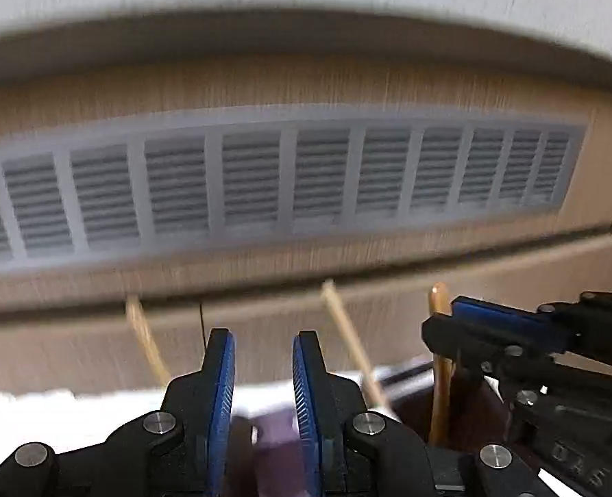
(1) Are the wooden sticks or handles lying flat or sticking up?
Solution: They are sticking up, with some of them leaning.
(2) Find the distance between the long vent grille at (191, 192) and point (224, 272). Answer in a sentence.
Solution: distance from the long vent grille at (191, 192) to point (224, 272) is roughly 2.2 inches
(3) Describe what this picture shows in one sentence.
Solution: A black gripper with blue-lined fingers is in front of a light wood-grain panel with a long grey vent, with some thin wooden sticks or handles below it and a second black gripper at the right.
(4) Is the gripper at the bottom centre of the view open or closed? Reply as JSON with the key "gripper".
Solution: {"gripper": "open"}
